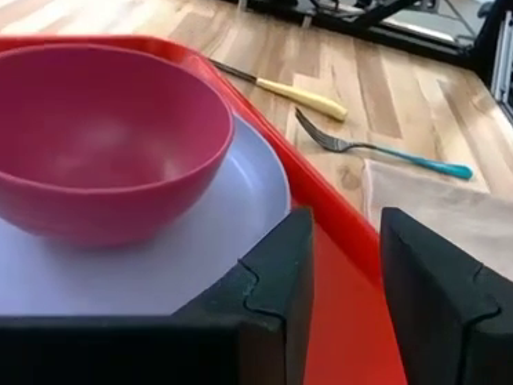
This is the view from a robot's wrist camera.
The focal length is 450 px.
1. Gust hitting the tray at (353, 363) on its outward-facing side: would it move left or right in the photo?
left
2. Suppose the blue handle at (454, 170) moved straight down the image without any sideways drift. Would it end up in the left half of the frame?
no
